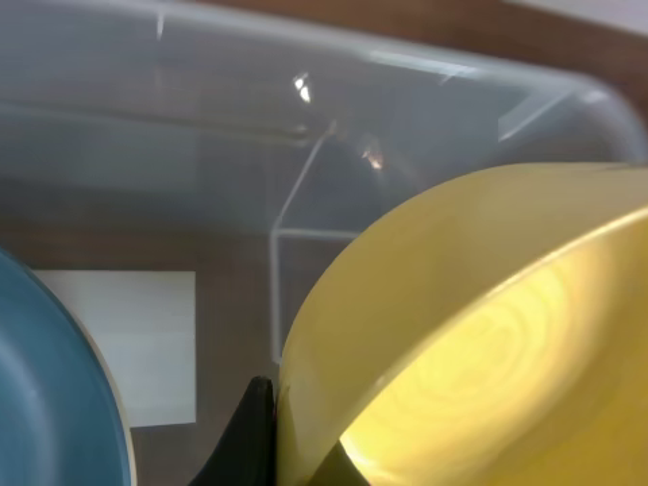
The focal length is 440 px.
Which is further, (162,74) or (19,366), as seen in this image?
(19,366)

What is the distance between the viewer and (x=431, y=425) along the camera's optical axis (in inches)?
4.71

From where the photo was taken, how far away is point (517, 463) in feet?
0.423

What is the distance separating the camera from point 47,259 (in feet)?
0.640

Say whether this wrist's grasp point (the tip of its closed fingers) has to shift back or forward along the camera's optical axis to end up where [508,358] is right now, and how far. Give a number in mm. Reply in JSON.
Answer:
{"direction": "forward", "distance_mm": 24}

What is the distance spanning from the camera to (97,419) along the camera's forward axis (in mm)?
138

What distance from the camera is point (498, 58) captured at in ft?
1.142

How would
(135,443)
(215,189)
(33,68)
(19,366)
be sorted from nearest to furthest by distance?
(33,68) < (19,366) < (135,443) < (215,189)

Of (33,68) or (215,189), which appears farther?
(215,189)

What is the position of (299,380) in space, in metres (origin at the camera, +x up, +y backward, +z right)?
(-0.024, -0.077, -0.005)

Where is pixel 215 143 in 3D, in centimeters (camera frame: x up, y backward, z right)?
(3.5, -15.4, -3.9)

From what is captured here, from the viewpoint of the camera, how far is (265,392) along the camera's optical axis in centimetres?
8.3

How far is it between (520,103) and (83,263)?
7.67 inches

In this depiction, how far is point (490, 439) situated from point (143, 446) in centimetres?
14.6

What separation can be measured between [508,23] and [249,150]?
304mm

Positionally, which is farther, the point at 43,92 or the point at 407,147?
the point at 407,147

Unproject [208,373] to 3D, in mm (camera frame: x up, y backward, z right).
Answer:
(-63, -207, -56)

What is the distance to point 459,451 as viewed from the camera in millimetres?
127

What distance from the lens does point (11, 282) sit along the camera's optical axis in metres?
0.134

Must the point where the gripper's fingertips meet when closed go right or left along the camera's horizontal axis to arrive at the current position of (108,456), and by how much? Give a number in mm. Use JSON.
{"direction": "left", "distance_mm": 60}

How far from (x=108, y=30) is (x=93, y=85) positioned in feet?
0.070

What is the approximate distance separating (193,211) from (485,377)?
0.538 feet

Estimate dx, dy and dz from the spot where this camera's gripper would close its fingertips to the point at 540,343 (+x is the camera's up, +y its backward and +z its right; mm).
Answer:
(7, -25, 66)

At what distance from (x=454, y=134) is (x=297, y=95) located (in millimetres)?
61

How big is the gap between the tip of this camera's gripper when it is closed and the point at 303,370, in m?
0.021

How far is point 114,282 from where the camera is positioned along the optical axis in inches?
7.95

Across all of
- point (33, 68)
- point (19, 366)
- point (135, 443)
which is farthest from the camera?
point (135, 443)
